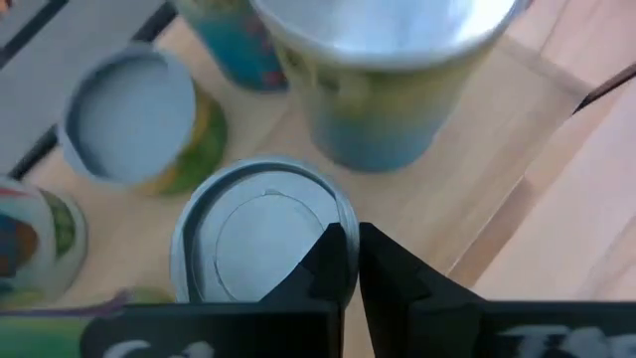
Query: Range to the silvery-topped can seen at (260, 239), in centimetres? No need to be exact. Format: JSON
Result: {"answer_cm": 12}
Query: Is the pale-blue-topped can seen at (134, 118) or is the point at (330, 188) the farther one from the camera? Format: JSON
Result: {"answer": "pale-blue-topped can seen at (134, 118)"}
